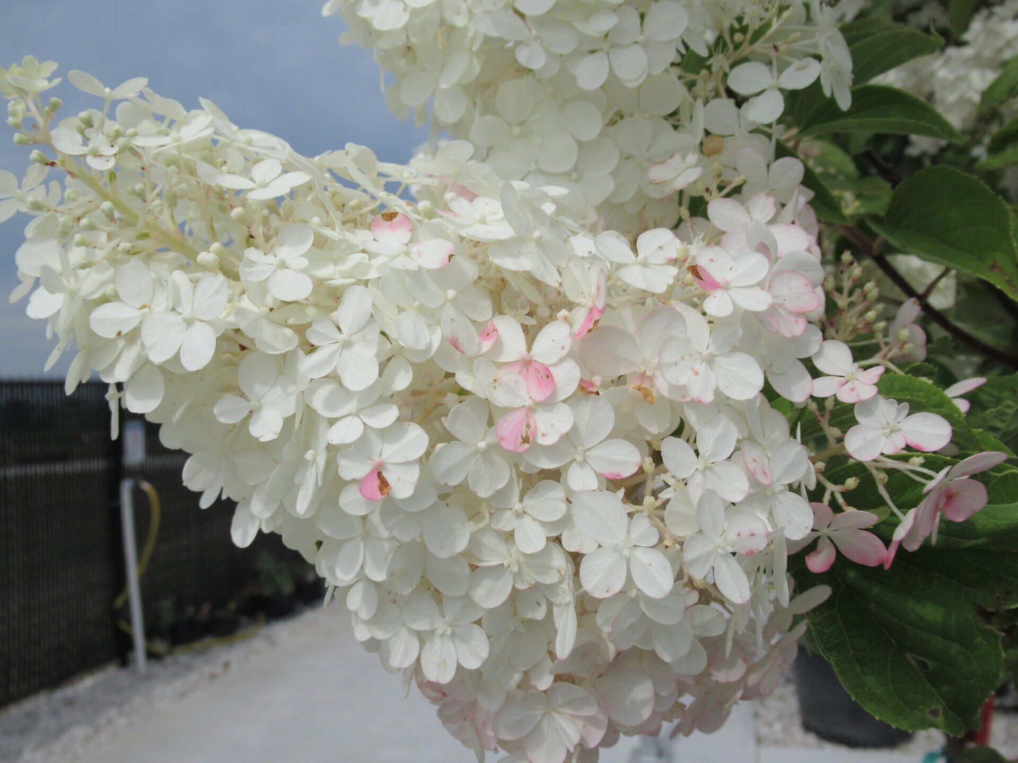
Find the distance between the green leaf at (x=876, y=115) and the camera. (Unit: centimetres)
53.1 cm
Find the distance between the spot at (x=777, y=339) and the camera. (Unit: centimetres)
45.0 cm
Find the distance between the spot at (x=626, y=621) and the camera. (Unit: centimetres)
44.5 cm
